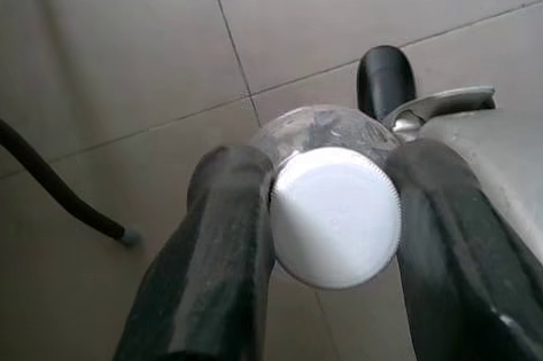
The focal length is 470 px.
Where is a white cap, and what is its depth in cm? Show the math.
Position in the image: (335, 205)
Opposite edges: (335, 148), (335, 288)
Size in pixels = 288 - 148 = 140 px
Real size ≈ 2.8 cm
Distance from the camera = focal length · real size / size in pixels = 470 · 2.8 / 140 = 9.4 cm
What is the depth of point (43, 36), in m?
0.63
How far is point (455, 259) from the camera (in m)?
0.06
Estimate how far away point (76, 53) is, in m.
0.63
